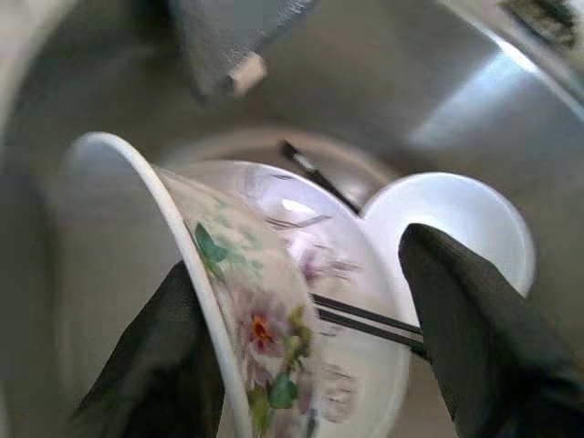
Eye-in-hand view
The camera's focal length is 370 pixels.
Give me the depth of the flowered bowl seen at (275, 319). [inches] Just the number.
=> 3.4
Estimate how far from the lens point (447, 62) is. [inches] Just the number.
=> 11.0
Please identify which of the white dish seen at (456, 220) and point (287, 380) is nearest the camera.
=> point (287, 380)
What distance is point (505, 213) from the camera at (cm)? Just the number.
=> 27.8
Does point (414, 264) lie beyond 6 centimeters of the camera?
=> yes
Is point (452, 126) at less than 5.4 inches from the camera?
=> no
